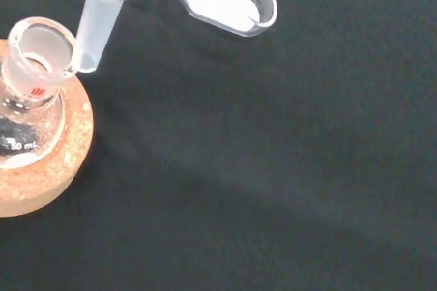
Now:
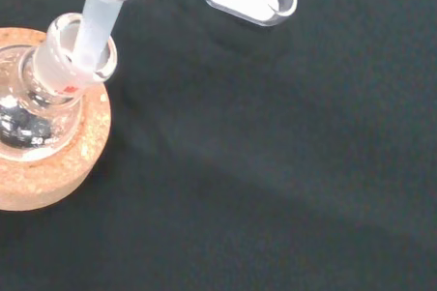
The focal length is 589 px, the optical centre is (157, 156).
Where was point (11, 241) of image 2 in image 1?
out of view
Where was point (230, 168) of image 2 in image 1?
[211, 174]
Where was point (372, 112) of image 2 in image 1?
[351, 119]
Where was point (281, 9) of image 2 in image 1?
[262, 20]
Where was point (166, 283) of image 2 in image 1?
[148, 287]
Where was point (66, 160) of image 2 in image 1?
[49, 168]
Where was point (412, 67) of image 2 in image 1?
[390, 75]
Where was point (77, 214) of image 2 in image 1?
[61, 219]
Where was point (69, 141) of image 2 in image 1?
[51, 149]
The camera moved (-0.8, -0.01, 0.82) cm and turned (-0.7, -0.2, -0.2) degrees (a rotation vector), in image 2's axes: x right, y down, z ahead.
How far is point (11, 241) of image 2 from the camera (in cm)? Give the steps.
Same point in image 1: out of view, so can't triangulate
Depth ~ 26.6 cm
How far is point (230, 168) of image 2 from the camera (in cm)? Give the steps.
Same point in image 1: (211, 174)
Lens distortion: small
Corrected for the turn = (211, 174) rotated by (0.7, 0.2, 0.2) degrees = (213, 167)
Parallax in x = 213 - 230 = -17 px
Pixels from centre = 213 - 157 = 56 px
Depth = (focal length * move right - pixels from centre * move ahead) / parallax = (589 * (-0.8) - 56 * 0.82) / (-17) = (-471.2 - 45.92) / (-17) = -517.12 / (-17) = 30.4 cm
